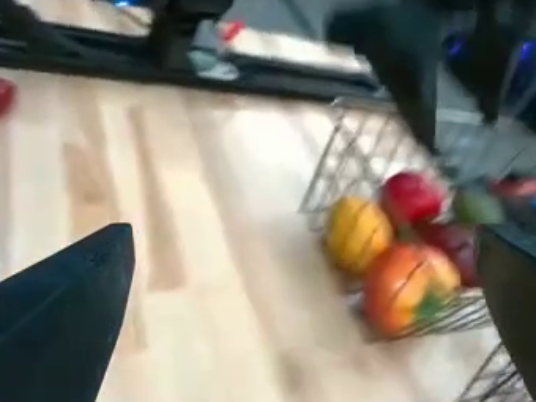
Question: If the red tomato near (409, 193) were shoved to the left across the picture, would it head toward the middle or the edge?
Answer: the middle

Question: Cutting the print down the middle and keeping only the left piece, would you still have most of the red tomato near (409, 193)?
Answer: no

